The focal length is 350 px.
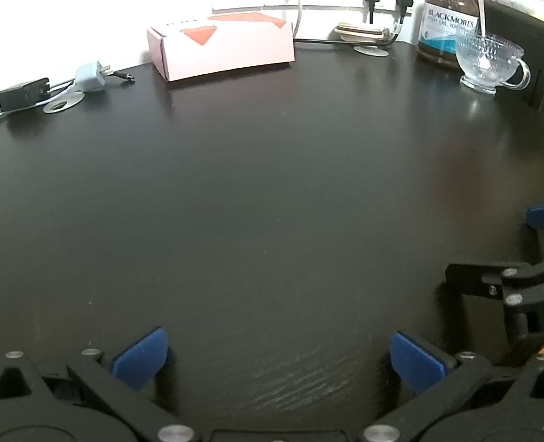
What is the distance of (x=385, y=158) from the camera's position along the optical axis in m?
0.274

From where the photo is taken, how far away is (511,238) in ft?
0.677

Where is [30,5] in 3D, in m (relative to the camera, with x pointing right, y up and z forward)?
(-0.349, 0.321, 0.344)

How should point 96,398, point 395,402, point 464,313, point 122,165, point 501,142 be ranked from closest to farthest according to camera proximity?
point 96,398 → point 395,402 → point 464,313 → point 122,165 → point 501,142

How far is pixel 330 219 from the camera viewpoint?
0.709 feet

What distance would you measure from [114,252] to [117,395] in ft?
0.451

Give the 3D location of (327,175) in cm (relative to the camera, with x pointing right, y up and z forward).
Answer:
(4.0, 3.3, 25.2)

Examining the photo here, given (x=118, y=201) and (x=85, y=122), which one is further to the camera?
(x=85, y=122)

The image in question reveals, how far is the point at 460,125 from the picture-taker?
1.105 ft

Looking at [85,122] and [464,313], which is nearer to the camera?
[464,313]

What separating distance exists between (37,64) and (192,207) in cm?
42.4

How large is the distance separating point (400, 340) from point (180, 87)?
367 mm

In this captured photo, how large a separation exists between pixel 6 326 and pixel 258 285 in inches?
5.83

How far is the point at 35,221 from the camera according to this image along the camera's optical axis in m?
0.213

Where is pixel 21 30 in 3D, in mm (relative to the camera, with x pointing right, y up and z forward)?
(-367, 289, 359)

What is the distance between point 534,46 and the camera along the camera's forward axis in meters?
0.402

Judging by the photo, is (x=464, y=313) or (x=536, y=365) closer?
(x=536, y=365)

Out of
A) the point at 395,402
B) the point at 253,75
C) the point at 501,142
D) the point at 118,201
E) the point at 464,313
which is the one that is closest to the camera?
the point at 395,402

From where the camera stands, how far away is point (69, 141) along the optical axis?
298mm

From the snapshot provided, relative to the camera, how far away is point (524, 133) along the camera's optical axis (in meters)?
0.350

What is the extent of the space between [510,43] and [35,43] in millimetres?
727

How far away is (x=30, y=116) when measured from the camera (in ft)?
1.184

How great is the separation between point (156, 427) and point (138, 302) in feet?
0.385
